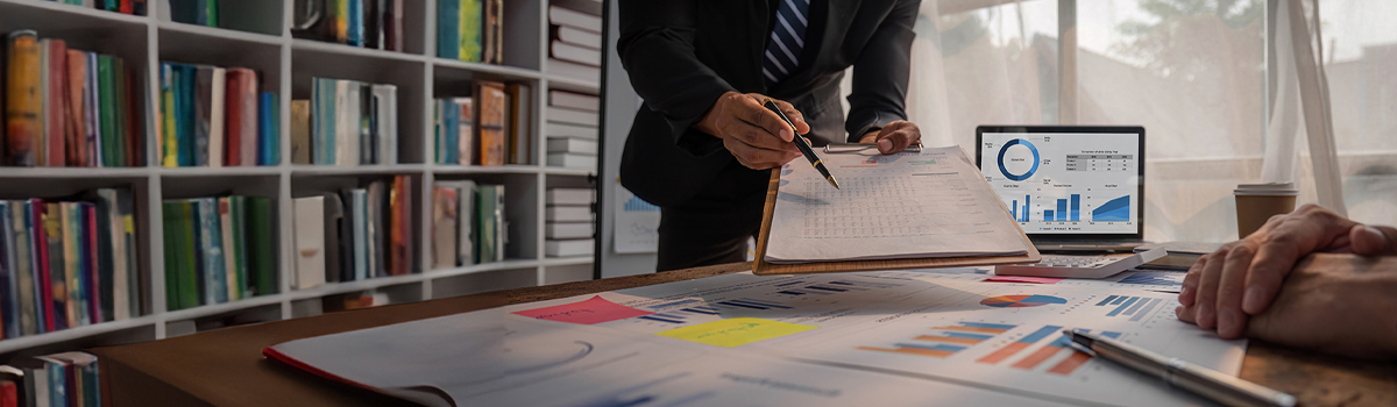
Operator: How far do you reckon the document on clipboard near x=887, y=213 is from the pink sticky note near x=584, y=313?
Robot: 11.4 inches
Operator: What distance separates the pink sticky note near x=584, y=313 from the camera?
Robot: 23.6 inches
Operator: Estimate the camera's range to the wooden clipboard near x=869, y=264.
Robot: 25.8 inches
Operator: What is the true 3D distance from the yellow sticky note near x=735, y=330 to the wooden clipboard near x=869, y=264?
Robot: 6.9 inches
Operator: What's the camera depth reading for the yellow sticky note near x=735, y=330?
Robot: 20.6 inches
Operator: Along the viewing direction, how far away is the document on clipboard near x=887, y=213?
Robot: 28.8 inches
